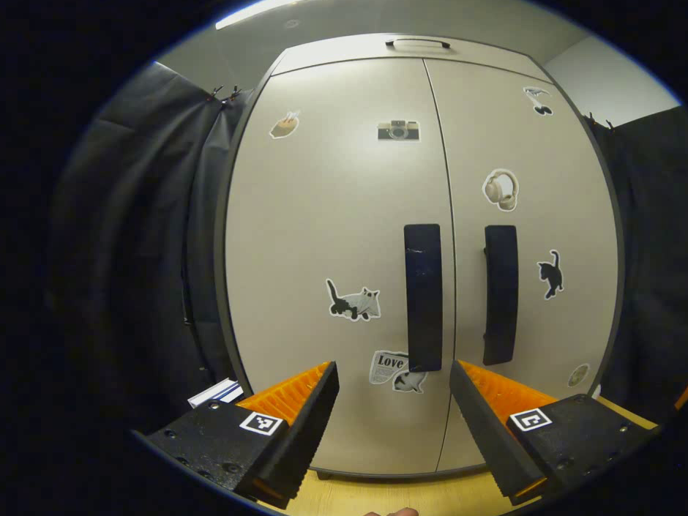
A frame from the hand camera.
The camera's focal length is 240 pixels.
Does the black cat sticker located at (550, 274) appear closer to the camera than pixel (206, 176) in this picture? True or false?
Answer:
True
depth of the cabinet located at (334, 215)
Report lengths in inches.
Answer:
About 8.4 in.
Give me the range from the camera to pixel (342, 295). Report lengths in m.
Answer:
Around 0.207 m.
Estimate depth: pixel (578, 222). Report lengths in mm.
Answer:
I'd estimate 154 mm.
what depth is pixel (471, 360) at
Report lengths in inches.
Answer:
That's 6.8 in.
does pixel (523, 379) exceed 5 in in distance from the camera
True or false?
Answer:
True
